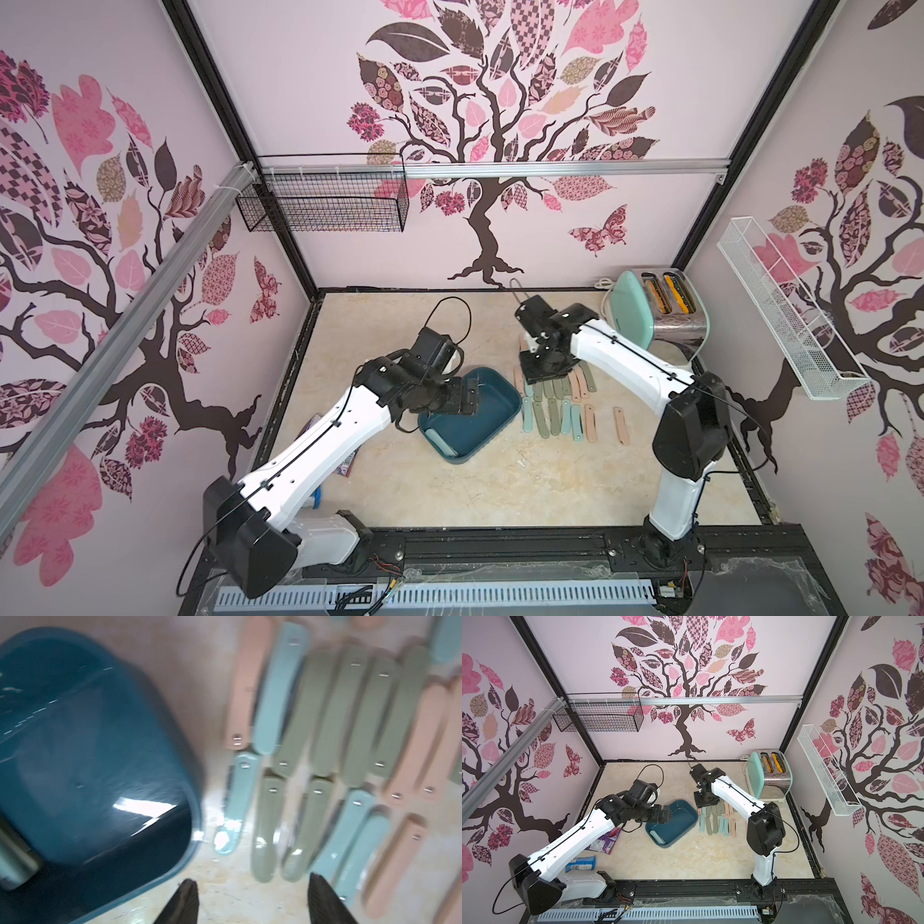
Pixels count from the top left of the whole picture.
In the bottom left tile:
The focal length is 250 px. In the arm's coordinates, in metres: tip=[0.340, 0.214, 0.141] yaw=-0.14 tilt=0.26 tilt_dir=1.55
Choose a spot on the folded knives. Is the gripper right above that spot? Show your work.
Folded knives: at (346, 718)
Spot straight below the gripper: (260, 788)
Offset right in the image ≈ 0.070 m
Offset up in the image ≈ 0.057 m
Image right, in the arm's axes = (cos(yaw), sin(yaw)) = (cos(-0.14), sin(-0.14)) = (0.990, -0.140)
Image up, in the arm's axes = (-sin(yaw), cos(yaw)) = (0.140, 0.990)
Move = offset right × image right + offset up × image up = 0.070 × (0.990, -0.140) + 0.057 × (0.140, 0.990) = (0.077, 0.047) m
New position = tip + move = (0.340, 0.214) + (0.077, 0.047) = (0.417, 0.261) m
Length of the move = √(0.077² + 0.047²) = 0.090 m
Lined up (within 0.02 m)? 0.090 ≥ 0.02, so no
